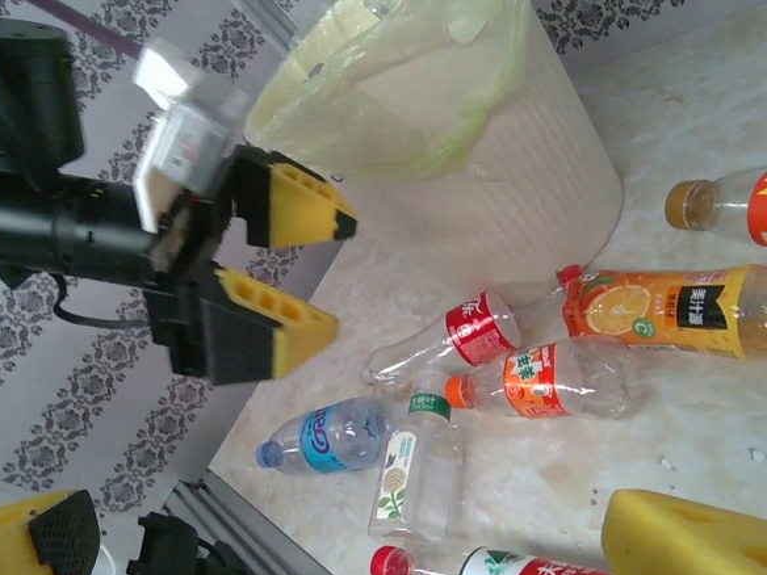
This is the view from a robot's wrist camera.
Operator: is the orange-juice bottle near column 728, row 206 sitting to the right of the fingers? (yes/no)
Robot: yes
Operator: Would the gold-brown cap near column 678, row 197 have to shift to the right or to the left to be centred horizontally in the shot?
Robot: left
